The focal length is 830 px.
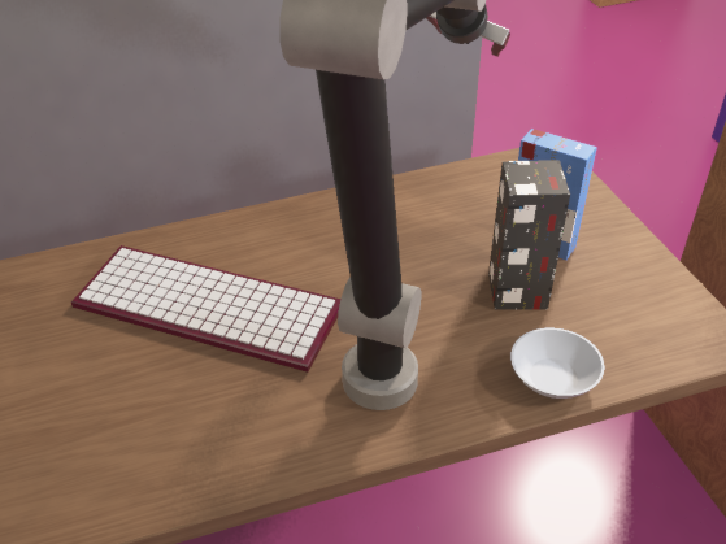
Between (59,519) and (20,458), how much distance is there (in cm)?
10.6

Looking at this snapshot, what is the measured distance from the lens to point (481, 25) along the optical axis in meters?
0.992

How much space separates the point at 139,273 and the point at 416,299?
1.461ft

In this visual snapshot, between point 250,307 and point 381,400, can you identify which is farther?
point 250,307

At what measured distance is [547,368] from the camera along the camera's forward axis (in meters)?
1.045

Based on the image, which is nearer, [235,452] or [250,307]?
[235,452]

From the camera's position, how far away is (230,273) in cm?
117.0

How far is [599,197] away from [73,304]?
2.648 ft

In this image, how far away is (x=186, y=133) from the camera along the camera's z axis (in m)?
1.581

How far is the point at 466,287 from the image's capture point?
1163mm

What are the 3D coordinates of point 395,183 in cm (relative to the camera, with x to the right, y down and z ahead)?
(5.2, -14.3, 134.9)

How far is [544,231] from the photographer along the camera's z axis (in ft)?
3.405

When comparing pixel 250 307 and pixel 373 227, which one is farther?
pixel 250 307

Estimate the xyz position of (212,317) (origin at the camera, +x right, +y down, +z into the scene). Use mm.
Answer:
(-202, 61, 1100)

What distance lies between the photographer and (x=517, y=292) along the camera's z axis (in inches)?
43.58

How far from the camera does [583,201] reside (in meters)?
1.160

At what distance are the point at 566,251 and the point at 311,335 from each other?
39.2 centimetres

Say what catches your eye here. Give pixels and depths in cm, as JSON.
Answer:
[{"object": "keyboard", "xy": [212, 307], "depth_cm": 111.4}, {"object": "box", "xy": [527, 234], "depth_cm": 104.0}, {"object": "bowl", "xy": [557, 362], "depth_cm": 105.2}]
